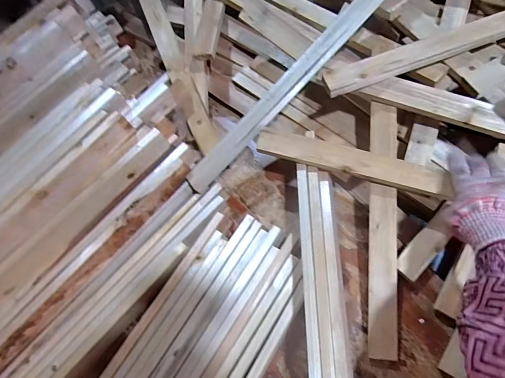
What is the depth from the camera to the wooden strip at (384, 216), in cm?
48.3
